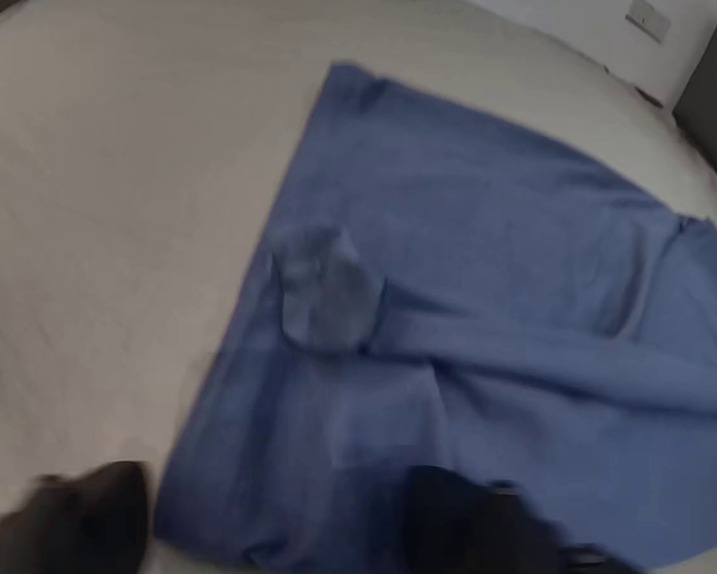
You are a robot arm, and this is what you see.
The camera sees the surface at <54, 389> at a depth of 10 cm.
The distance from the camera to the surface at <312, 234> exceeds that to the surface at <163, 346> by 4 cm.
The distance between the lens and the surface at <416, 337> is 15 cm.
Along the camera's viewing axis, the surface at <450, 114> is 28 cm out.
